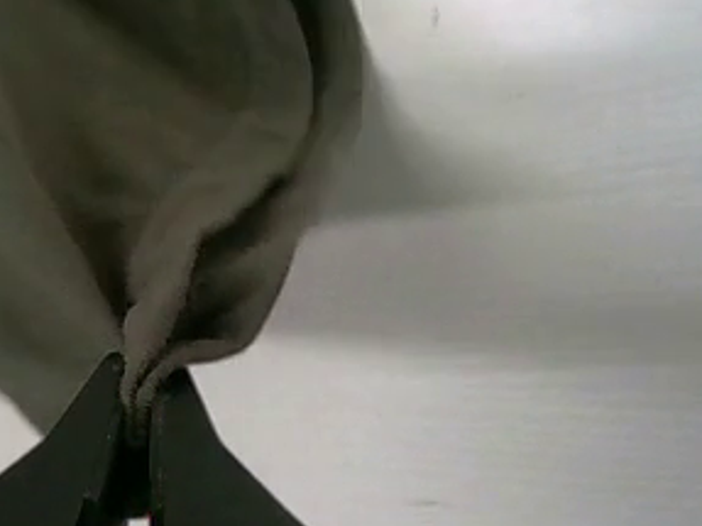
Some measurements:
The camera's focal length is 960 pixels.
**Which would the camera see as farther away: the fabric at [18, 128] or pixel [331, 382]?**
pixel [331, 382]

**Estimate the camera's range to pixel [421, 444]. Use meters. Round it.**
It's about 0.32 m away.

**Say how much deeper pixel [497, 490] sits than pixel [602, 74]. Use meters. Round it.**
0.05 m behind.

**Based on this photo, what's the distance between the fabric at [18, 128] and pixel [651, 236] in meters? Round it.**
Just about 0.18 m.

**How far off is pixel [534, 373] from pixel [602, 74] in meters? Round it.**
About 0.09 m, straight-line.

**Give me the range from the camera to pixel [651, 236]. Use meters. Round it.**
It's about 0.27 m away.

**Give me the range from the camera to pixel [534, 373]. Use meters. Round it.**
Depth: 0.30 m.

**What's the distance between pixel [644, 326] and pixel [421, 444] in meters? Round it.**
Roughly 0.08 m in a straight line.

